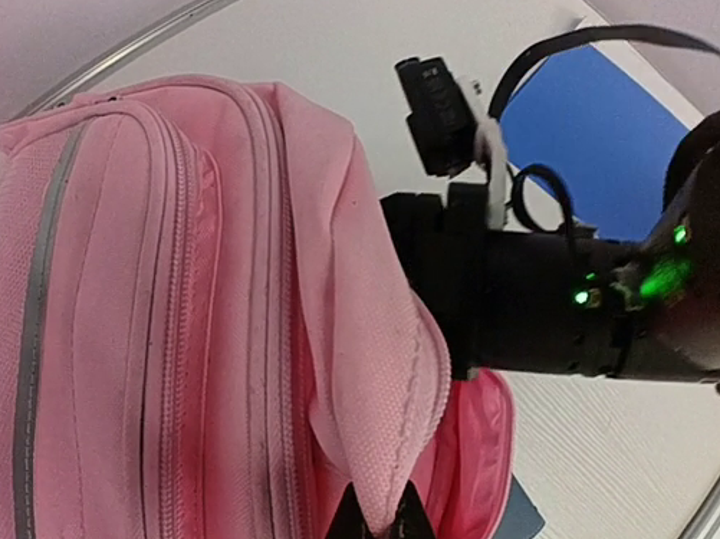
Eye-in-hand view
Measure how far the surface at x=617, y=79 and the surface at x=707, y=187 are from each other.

roughly 469 mm

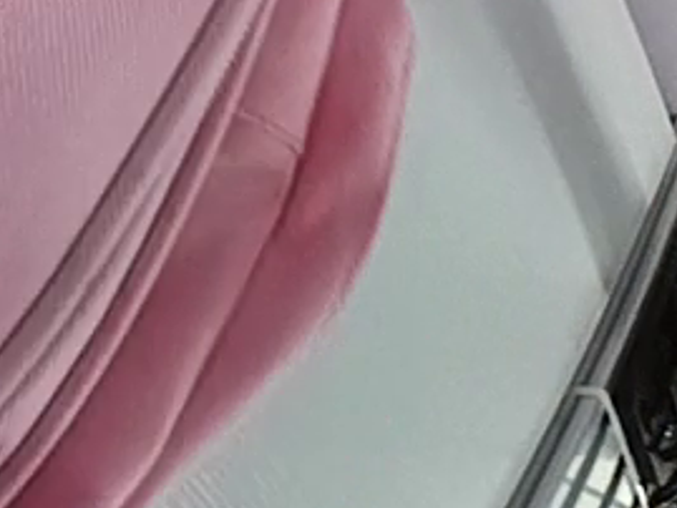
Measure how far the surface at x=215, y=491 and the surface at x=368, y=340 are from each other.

roughly 82 mm

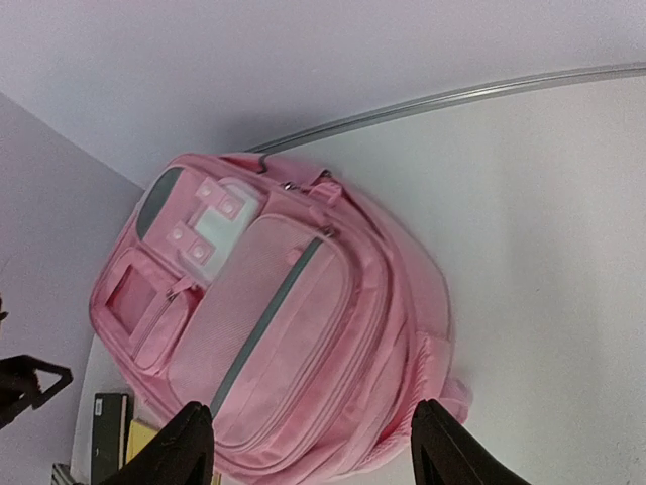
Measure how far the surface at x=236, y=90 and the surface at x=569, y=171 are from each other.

roughly 474 mm

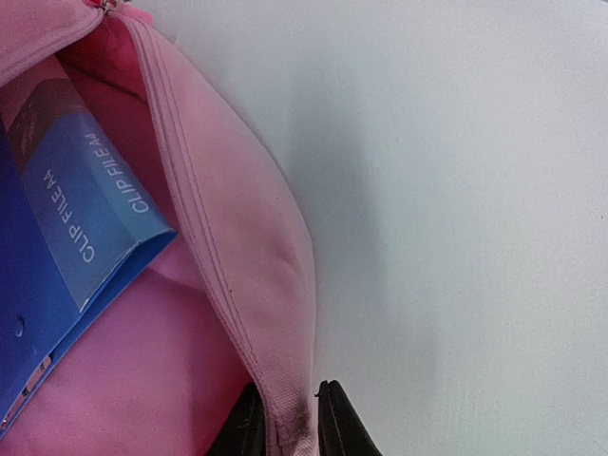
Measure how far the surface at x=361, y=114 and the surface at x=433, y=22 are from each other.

roughly 110 mm

